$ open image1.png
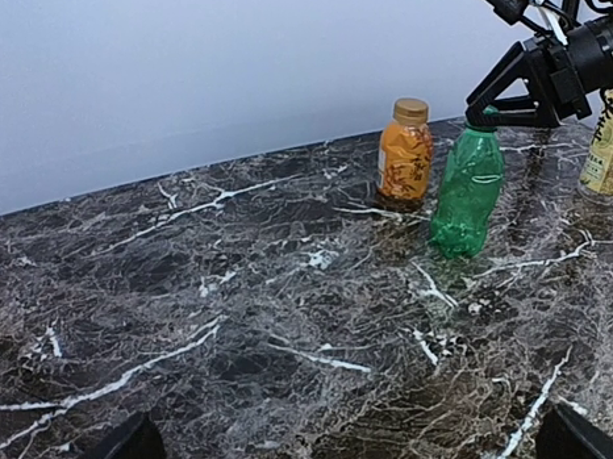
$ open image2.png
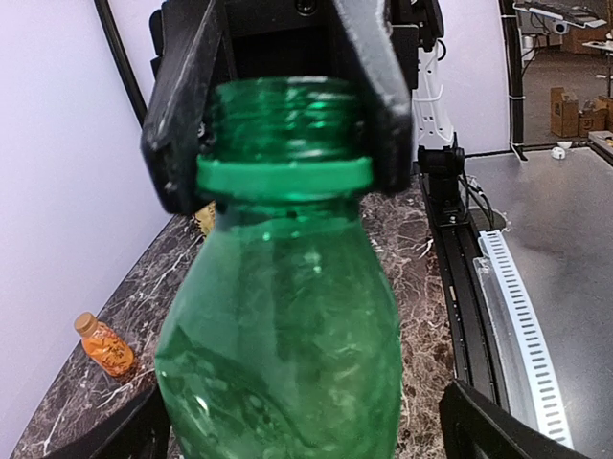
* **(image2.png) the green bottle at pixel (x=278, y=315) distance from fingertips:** 1.9 inches
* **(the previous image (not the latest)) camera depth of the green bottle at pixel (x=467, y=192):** 16.4 inches
